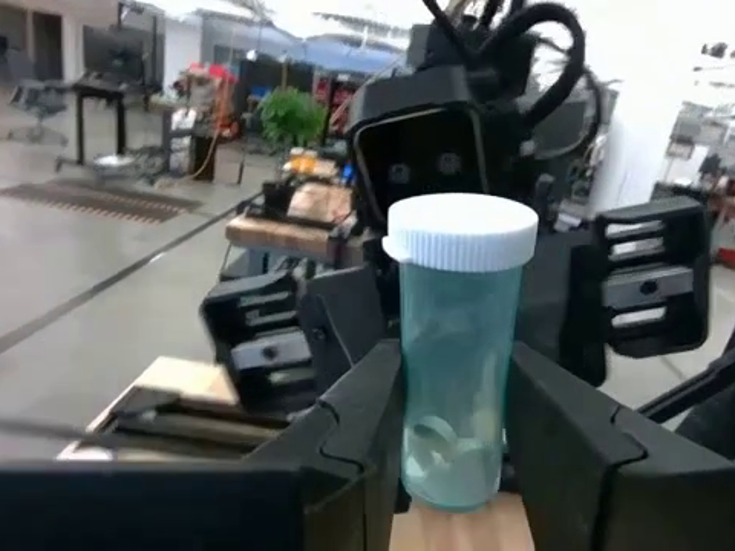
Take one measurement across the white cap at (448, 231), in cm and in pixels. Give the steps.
Real span ≈ 2.7 cm
Edge pixels: (388, 228), (535, 237)
Span in pixels = √((535 − 388)² + (237 − 228)²) = 147 px
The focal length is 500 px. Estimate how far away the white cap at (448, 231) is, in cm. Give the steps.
Depth = focal length × real span ÷ span in pixels = 500 × 2.7 ÷ 147 = 9.2 cm
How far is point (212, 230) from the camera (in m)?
4.207
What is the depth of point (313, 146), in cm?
184.0
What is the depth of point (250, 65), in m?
4.887
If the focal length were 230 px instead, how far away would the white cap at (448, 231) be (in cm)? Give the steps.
Depth = focal length × real span ÷ span in pixels = 230 × 2.7 ÷ 147 = 4.2 cm
